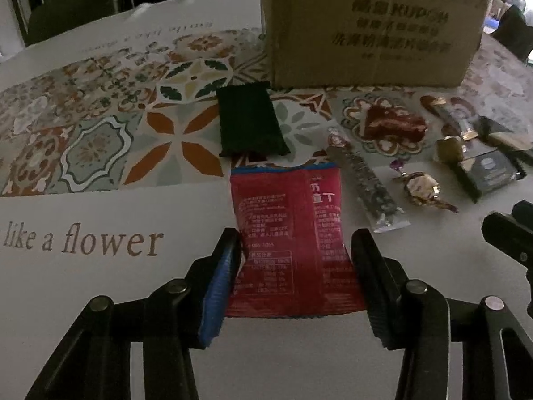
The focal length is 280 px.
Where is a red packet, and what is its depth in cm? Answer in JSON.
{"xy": [298, 270], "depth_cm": 9.5}
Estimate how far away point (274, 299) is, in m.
0.089
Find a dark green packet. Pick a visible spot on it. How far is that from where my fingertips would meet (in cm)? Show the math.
Where the fingertips would meet: at (295, 236), depth ~ 13.1 cm
Dark green packet: at (248, 120), depth ~ 21.9 cm
Ahead = object depth - fingertip depth = 21.9 - 13.1 = 8.8 cm
Right of the fingertips ~ -3.9 cm
Down from the fingertips ~ -7.1 cm
Distance = sqrt(ahead**2 + right**2 + down**2) = sqrt(8.8**2 + (-3.9)**2 + (-7.1)**2) = 12.0 cm
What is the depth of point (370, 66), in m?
0.249
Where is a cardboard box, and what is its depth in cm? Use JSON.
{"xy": [355, 11], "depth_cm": 20.1}
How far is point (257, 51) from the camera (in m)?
0.318
